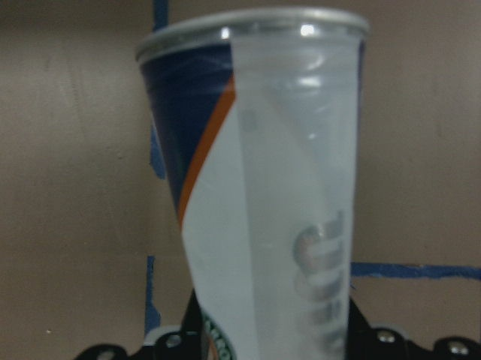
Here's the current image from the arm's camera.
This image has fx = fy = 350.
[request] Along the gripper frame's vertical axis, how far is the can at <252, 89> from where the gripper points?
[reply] A correction of 3.8 inches up.
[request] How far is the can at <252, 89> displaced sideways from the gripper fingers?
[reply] Maybe 0.3 inches to the left.
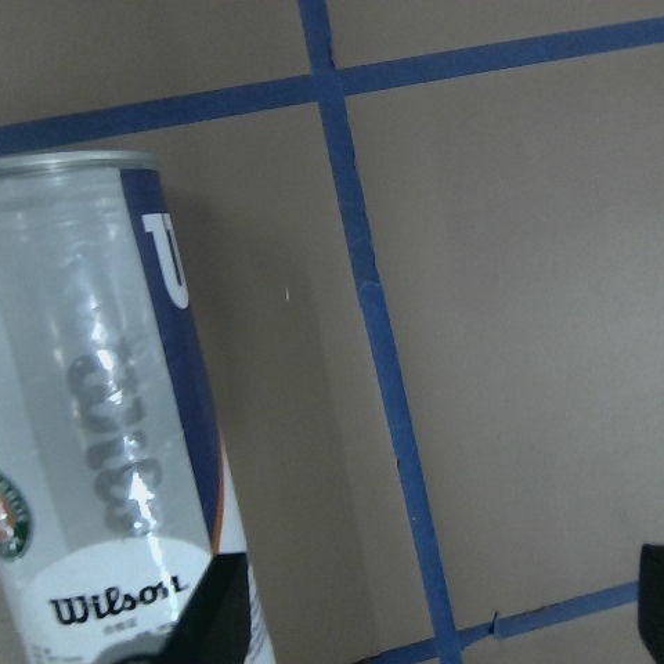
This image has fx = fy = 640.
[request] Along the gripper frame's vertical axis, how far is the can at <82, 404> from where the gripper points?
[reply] A correction of 1.5 inches up.
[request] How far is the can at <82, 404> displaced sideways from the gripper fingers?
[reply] Maybe 3.8 inches to the left.
